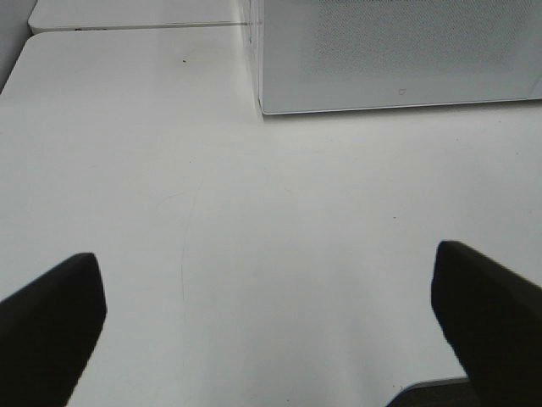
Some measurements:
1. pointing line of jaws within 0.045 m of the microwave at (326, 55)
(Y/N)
N.
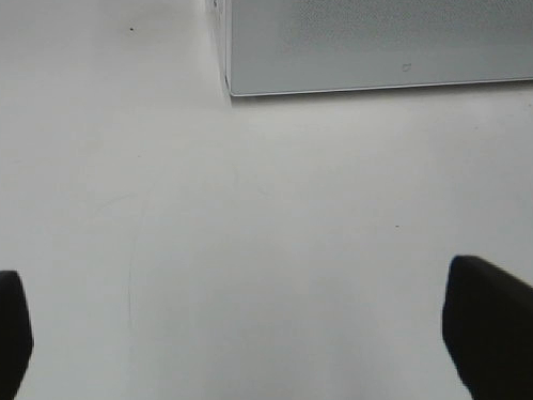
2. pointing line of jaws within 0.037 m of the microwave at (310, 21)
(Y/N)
N.
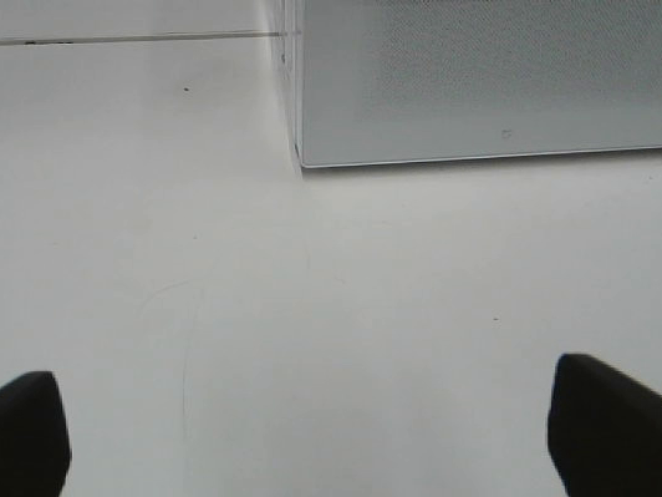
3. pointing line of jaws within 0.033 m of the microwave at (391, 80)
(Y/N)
N.
